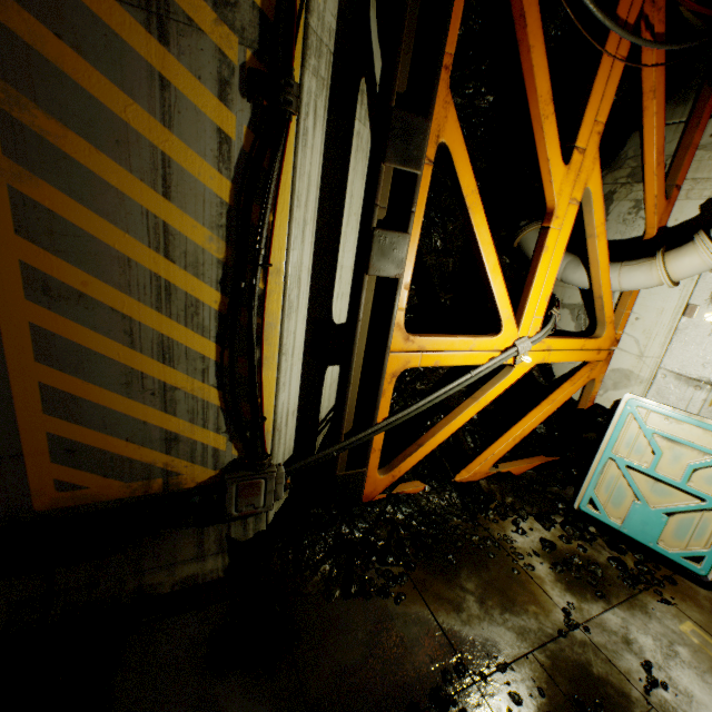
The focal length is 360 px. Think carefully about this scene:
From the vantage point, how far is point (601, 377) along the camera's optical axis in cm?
639

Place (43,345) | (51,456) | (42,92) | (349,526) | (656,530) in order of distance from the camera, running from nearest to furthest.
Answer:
(42,92)
(43,345)
(51,456)
(349,526)
(656,530)

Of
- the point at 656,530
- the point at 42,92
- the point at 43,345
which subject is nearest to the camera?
the point at 42,92

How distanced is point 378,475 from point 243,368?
8.22 feet

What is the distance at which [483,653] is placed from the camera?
3520 mm

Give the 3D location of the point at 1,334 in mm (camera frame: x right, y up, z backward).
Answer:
(-2655, 163, -2668)

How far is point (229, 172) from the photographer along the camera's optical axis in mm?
2906

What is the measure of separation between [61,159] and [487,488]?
21.2 ft

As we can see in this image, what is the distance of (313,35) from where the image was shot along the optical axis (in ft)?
9.34

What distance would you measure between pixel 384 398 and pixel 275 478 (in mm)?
1589

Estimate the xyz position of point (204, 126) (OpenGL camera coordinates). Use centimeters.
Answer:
(-116, 176, -273)

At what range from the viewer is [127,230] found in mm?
2760

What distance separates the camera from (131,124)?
8.37 ft

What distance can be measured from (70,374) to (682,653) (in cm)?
665

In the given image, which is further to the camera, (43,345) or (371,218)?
(371,218)

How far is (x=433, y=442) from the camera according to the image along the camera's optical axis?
514 centimetres

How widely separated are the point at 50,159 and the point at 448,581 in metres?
5.44

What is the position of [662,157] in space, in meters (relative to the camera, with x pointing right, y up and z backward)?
(4.32, 2.80, -5.02)

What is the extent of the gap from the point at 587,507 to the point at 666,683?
2.21m

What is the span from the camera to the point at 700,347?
16.1 feet

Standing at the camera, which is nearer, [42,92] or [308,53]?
[42,92]

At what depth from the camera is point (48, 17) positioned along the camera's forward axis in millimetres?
2215

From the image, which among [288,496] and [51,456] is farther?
[288,496]
